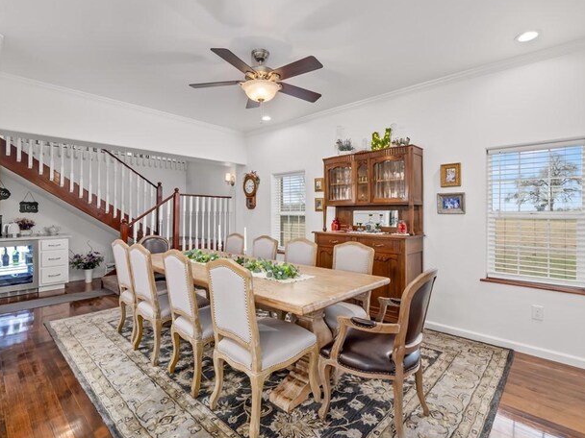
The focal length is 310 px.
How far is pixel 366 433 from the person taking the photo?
6.34ft

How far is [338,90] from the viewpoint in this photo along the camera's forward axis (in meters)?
3.88

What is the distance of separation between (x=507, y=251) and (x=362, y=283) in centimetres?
189

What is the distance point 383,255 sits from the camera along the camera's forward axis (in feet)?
11.9

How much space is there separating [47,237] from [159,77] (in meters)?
3.74

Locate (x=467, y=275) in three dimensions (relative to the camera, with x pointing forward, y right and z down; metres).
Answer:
(3.46, 1.94, 0.63)

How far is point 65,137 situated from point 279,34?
3.05 metres

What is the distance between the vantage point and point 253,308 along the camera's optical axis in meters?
1.87

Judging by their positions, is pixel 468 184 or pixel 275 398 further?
pixel 468 184

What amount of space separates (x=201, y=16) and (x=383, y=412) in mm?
3216

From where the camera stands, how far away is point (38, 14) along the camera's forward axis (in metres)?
2.38

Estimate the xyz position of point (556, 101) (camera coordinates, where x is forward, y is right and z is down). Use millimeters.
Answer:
(2898, 2471, -1104)

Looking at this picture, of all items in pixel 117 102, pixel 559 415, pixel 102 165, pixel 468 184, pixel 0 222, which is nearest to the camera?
pixel 559 415

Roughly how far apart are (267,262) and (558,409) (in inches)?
96.7

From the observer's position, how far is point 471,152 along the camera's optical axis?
11.1 ft

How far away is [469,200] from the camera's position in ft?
11.2

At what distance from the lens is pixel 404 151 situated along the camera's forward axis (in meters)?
3.59

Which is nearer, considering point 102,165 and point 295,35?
point 295,35

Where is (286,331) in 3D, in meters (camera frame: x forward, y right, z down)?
(2.24, -0.05, 0.81)

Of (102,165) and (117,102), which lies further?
(102,165)

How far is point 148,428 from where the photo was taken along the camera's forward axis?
77.4 inches

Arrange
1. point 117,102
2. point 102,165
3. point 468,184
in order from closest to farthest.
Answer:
point 468,184
point 117,102
point 102,165

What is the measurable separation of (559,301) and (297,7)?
345 centimetres
